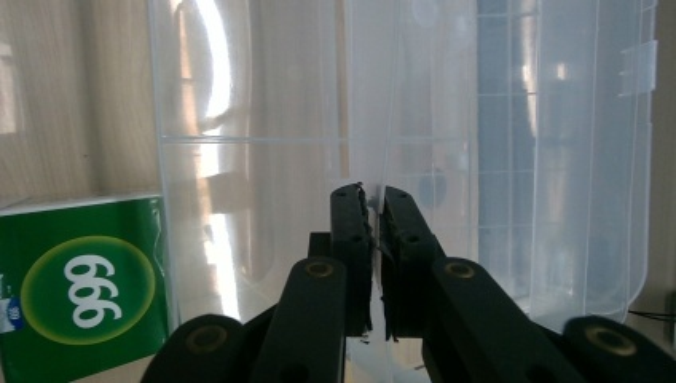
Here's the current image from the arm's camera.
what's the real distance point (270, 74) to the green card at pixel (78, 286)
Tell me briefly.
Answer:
19.5 centimetres or so.
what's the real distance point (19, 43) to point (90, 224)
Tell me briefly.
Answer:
13.4 centimetres or so.
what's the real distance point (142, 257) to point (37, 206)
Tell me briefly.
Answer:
5.0 centimetres or so.
